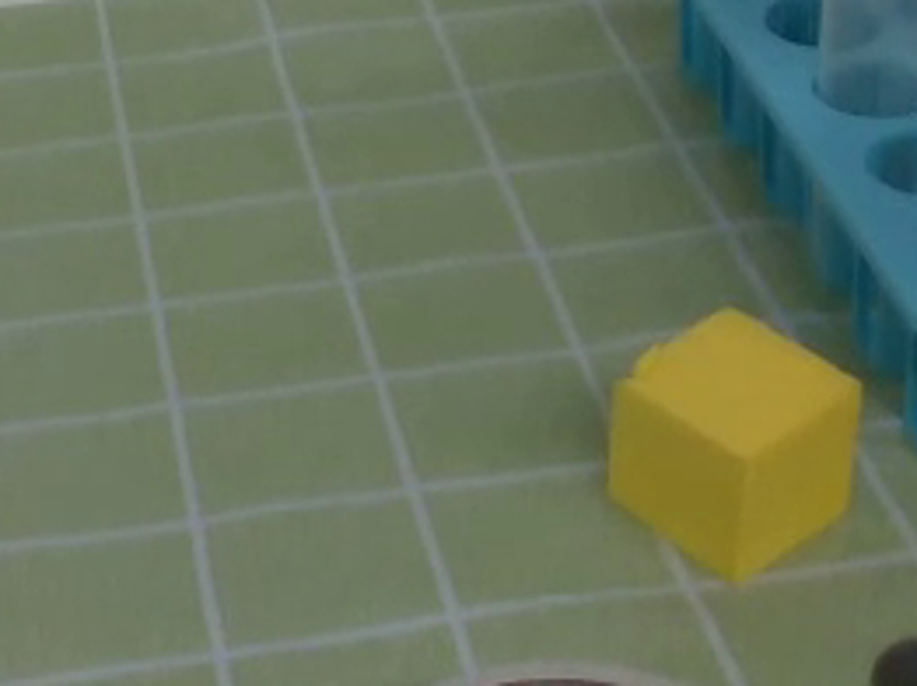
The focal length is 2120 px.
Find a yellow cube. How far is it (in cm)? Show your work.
Position in the image: (733, 421)
Opposite edges: (635, 375), (841, 512)
Apparent span = sqrt((841 - 635)**2 + (512 - 375)**2) = 247 px
Physical span ~ 5.5 cm
Distance = focal length * physical span / apparent span = 2120 * 5.5 / 247 = 47.2 cm
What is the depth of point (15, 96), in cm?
63.5
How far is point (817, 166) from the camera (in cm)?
47.8
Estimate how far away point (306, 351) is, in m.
0.523
